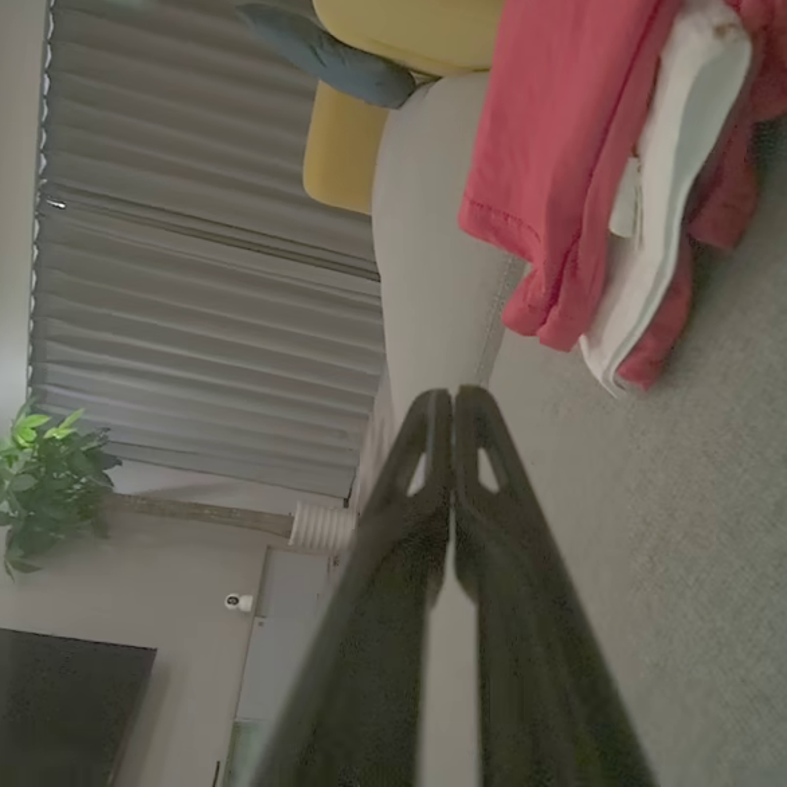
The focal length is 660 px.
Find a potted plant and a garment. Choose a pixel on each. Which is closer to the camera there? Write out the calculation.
Potted plant: at (49, 496), depth ~ 323.6 cm
Garment: at (705, 57), depth ~ 15.8 cm
Compare the depths: 15.8 < 323.6
Closer: garment
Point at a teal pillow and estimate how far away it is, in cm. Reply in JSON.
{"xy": [353, 70], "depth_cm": 173.4}
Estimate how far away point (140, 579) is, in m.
3.349
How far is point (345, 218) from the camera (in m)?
3.788
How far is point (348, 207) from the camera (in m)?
2.934
